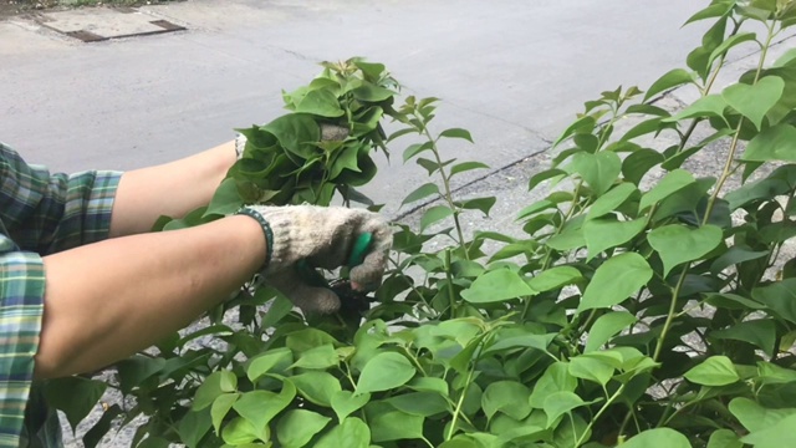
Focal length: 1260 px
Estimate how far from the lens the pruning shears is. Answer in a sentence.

It's 1.45 m away.

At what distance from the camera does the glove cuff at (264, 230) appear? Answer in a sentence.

The glove cuff at (264, 230) sits about 1.33 m away.

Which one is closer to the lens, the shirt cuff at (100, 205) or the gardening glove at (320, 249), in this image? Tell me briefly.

the gardening glove

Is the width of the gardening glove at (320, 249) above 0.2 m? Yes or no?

no

